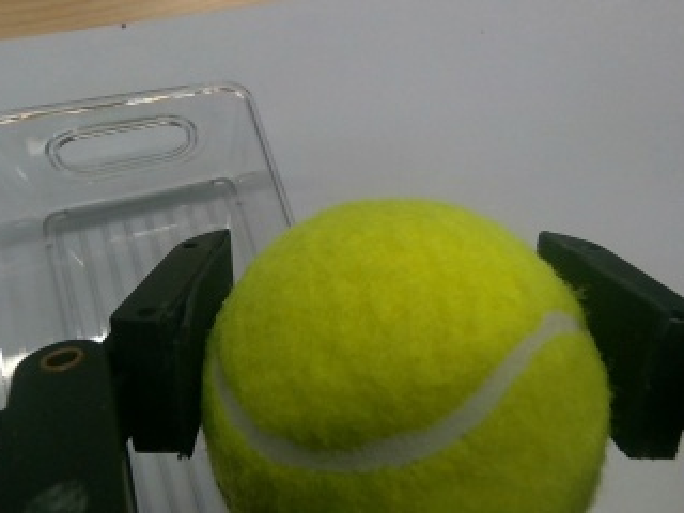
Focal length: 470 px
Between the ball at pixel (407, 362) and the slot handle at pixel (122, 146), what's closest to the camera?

ball

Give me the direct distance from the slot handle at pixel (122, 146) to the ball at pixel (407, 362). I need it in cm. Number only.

22.7

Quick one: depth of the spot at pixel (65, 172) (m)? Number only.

0.201

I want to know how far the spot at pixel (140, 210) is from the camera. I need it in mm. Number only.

232

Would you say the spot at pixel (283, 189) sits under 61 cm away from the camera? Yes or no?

yes

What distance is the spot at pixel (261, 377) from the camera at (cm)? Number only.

6.7

